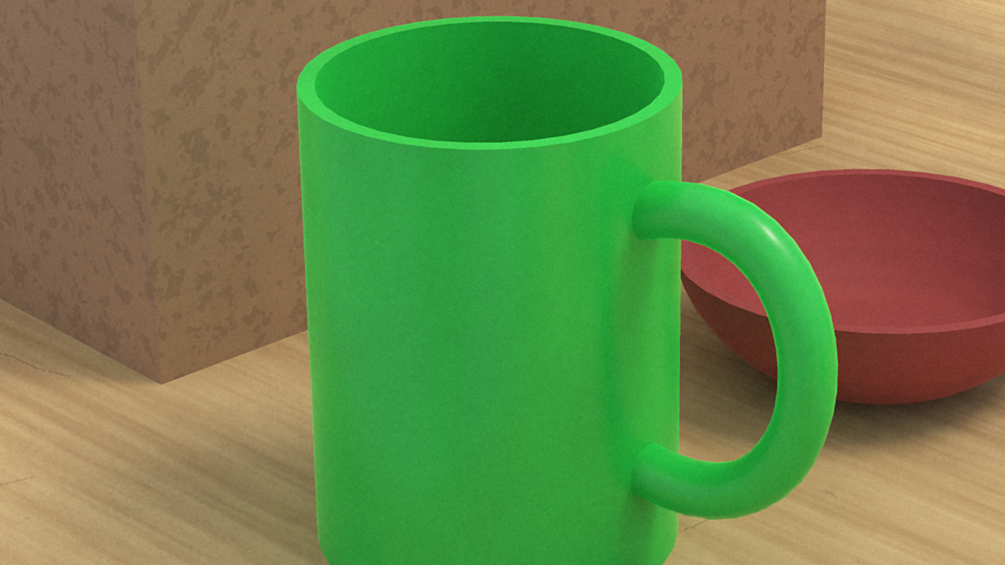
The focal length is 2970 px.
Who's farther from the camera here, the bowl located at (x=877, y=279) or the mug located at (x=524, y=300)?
I'd go with the bowl.
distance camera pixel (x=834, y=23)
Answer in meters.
It's 0.806 m away.
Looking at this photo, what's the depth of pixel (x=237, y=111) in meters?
I'd estimate 0.600 m.
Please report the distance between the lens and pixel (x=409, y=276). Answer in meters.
Estimated at 0.497 m.
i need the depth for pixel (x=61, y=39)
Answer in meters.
The camera is 0.598 m from pixel (x=61, y=39).
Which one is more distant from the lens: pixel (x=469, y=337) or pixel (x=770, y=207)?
Pixel (x=770, y=207) is deeper.
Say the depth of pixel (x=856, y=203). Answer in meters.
The camera is 0.637 m from pixel (x=856, y=203).
